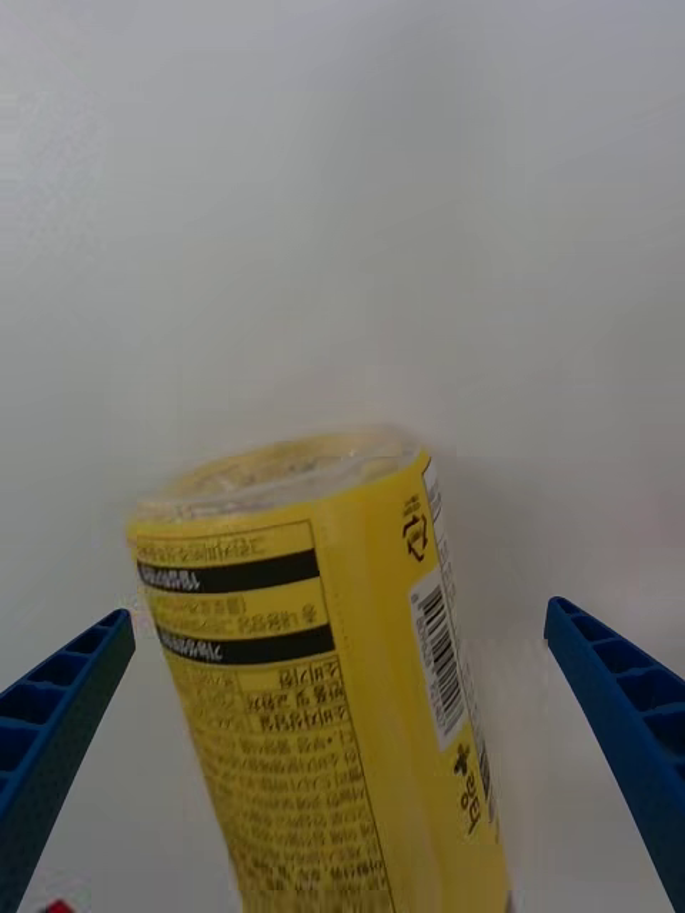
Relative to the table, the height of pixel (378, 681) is 0.061 metres.
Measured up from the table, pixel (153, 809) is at 0.000 metres.
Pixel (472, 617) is 0.000 metres above the table.
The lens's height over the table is 0.147 metres.
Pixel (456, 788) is 0.055 metres above the table.
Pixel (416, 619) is 0.056 metres above the table.
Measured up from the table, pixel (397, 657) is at 0.059 metres.
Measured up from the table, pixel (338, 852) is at 0.063 metres.
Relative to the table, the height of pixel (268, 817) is 0.061 metres.
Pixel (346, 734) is 0.063 metres above the table.
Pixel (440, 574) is 0.048 metres above the table.
